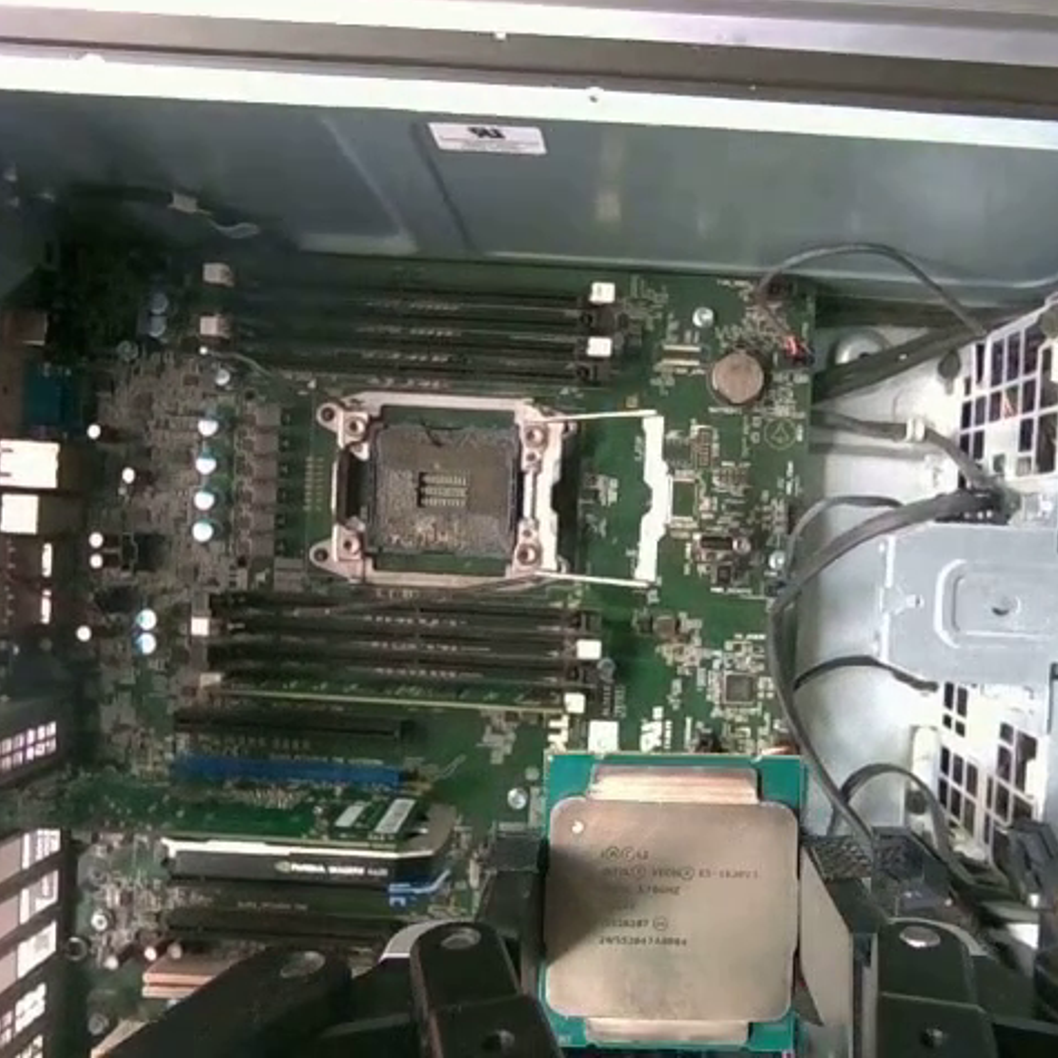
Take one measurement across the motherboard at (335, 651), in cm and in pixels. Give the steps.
True size ≈ 27.4 cm
Edge pixels: (70, 635), (764, 679)
Size in the image = sqrt((764 - 70)^2 + (679 - 635)^2) = 695 px
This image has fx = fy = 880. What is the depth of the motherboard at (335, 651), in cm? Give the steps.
Depth = focal length * true size / size in the image = 880 * 27.4 / 695 = 34.7 cm
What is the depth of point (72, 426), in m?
0.349
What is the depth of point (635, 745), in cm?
35.7
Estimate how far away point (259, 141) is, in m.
0.255
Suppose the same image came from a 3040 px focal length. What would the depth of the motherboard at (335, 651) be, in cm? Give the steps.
Depth = focal length * true size / size in the image = 3040 * 27.4 / 695 = 119.9 cm
